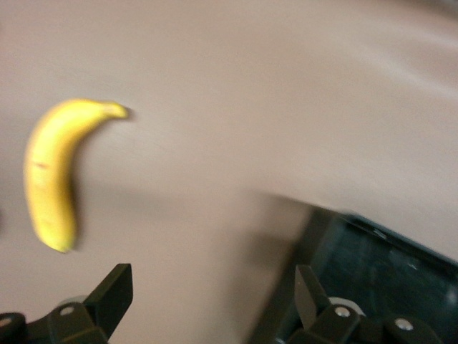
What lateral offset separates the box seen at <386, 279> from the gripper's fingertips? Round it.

right 0.21 meters

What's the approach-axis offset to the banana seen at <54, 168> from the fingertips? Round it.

0.16 meters

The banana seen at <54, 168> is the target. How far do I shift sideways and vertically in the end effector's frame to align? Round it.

left 0.20 meters, up 0.06 meters

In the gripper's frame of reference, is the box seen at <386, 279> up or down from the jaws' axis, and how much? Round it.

down 0.09 meters

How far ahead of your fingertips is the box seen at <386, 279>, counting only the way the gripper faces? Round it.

0.18 meters

